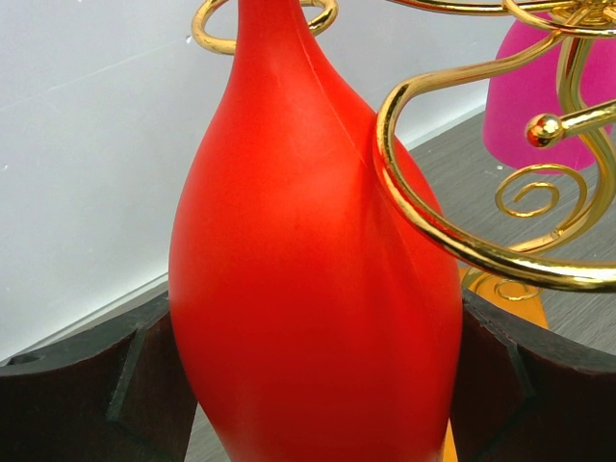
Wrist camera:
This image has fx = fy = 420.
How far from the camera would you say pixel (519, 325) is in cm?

8.8 cm.

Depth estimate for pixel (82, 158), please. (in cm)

40.1 cm.

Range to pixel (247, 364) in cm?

7.6 cm.

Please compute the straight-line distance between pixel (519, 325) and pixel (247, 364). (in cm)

5.8 cm.

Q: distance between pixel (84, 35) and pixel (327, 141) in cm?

36.2 cm.

